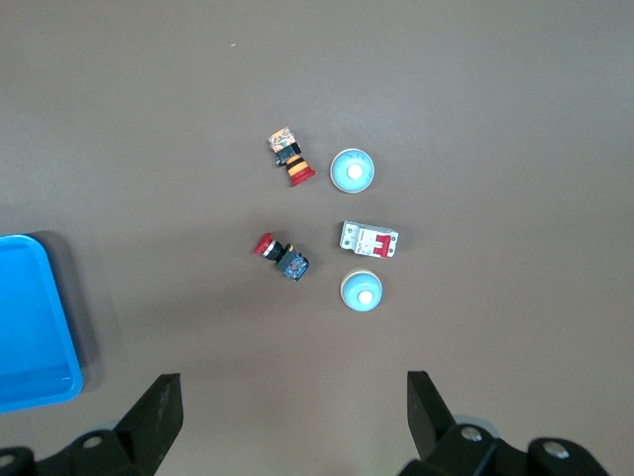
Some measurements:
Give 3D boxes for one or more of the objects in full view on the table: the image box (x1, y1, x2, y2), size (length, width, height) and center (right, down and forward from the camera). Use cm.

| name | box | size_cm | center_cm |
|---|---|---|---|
| small toy figure | [340, 221, 398, 258] | [8.0, 4.0, 6.7] | [7.4, 0.0, 55.5] |
| blue round cap | [330, 149, 374, 193] | [5.9, 5.9, 4.1] | [4.9, -9.6, 55.0] |
| small toy figure | [268, 128, 315, 186] | [7.6, 3.7, 3.2] | [-3.8, -11.5, 54.8] |
| blue round cap | [341, 270, 382, 311] | [5.7, 5.5, 4.0] | [6.6, 7.8, 58.2] |

